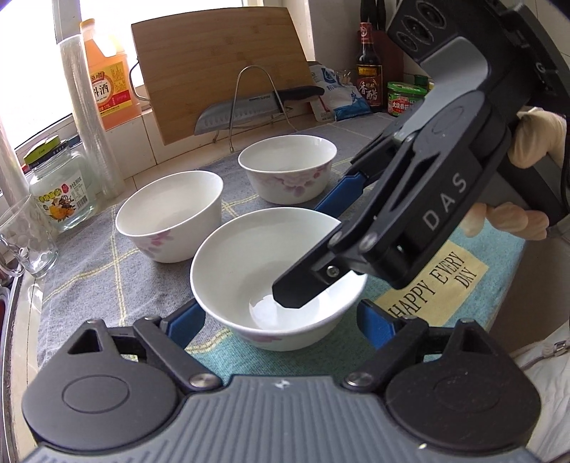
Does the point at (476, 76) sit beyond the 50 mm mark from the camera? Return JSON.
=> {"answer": true}
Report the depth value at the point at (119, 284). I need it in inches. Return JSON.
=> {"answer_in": 9.1}
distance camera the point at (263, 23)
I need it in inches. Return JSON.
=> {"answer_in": 17.0}
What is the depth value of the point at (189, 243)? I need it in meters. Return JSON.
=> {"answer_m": 0.224}
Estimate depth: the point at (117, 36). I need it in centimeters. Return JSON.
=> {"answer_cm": 32.9}
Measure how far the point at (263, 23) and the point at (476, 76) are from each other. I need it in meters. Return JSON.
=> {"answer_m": 0.531}
